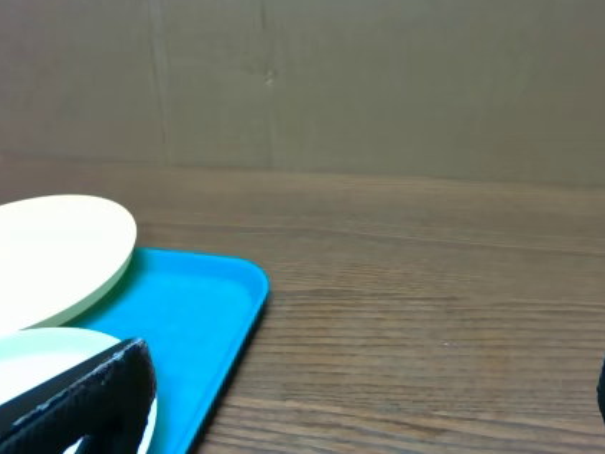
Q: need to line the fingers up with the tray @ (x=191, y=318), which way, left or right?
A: Left.
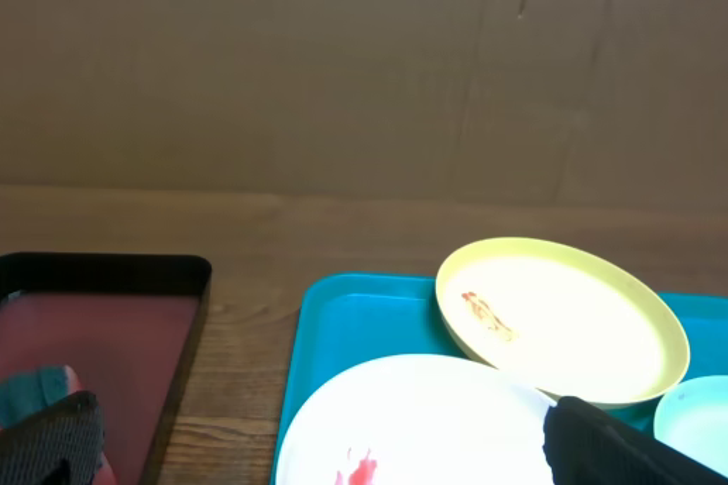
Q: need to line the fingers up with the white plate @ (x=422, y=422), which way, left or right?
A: Right.
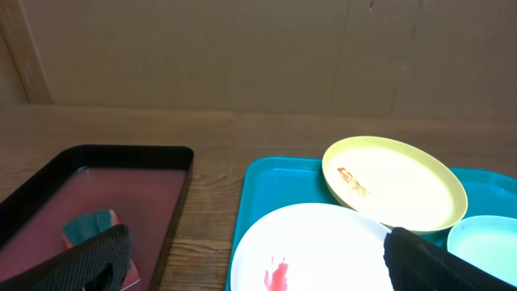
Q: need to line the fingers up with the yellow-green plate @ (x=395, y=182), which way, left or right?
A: Right.
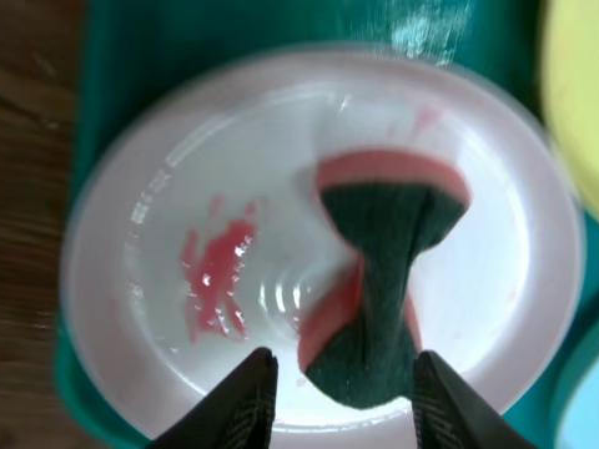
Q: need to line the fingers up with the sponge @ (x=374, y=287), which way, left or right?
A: Right.
